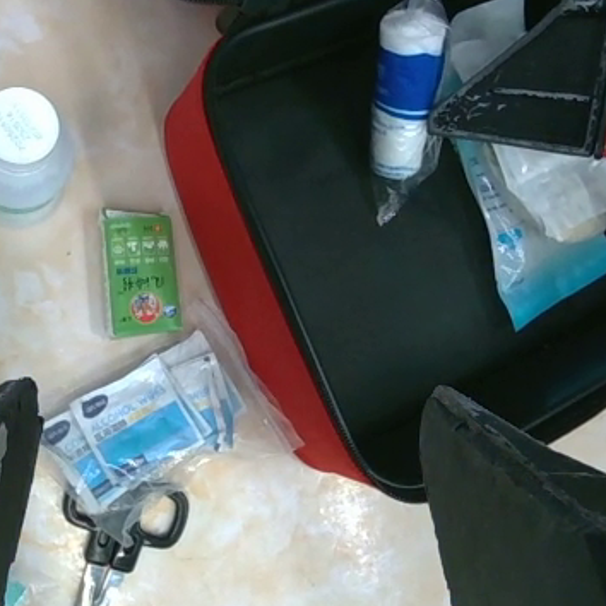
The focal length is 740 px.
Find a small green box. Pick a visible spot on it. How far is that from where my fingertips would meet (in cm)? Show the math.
Where the fingertips would meet: pixel (222, 406), depth ≈ 14.9 cm
Small green box: pixel (142, 288), depth ≈ 36.2 cm
Forward = object depth − fingertip depth = 36.2 − 14.9 = 21.3 cm
Right of the fingertips ≈ -3.9 cm
Down from the fingertips ≈ -3.0 cm
Total distance = √(forward² + right² + down²) = √(21.3² + (-3.9)² + (-3.0)²) = 21.9 cm
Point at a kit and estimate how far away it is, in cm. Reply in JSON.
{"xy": [363, 310], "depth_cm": 40.6}
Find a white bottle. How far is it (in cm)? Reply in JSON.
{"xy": [16, 148], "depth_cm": 27.0}
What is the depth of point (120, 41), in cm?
38.3
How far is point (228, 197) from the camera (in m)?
0.312
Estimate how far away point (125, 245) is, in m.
0.360
